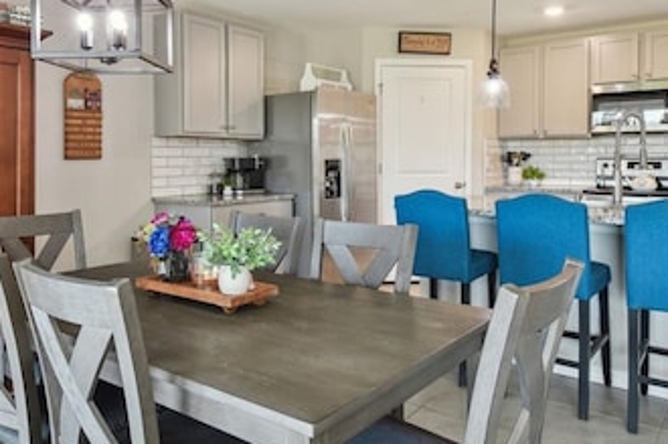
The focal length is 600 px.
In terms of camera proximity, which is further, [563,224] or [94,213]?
[94,213]

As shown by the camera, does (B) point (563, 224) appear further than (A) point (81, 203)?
No

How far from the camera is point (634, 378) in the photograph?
2.81 metres

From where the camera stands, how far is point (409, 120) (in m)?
5.46

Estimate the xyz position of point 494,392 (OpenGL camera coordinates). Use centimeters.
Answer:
(29, -30, -118)

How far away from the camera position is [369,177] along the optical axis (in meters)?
5.28

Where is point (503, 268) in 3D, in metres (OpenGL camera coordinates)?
(0.82, -0.21, -3.12)

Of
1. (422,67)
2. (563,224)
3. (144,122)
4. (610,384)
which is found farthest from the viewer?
(422,67)

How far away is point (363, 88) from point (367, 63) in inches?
8.7

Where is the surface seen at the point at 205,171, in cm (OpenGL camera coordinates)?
(-107, 43, -488)

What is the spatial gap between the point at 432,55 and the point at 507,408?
337 centimetres

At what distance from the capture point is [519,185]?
5981 mm

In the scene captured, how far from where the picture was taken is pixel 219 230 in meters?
2.00

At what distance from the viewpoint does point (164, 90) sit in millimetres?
4300

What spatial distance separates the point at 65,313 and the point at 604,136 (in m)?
5.42

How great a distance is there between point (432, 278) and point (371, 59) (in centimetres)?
266

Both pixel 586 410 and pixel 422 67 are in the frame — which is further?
pixel 422 67

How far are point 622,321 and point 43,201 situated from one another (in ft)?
10.9

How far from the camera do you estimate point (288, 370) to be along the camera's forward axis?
1373mm

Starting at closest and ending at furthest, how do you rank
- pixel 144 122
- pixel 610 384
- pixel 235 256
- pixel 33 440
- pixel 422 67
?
pixel 33 440
pixel 235 256
pixel 610 384
pixel 144 122
pixel 422 67

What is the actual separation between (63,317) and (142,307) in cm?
65

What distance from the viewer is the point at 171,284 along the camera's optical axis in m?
2.00

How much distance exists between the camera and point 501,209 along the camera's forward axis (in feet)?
10.0
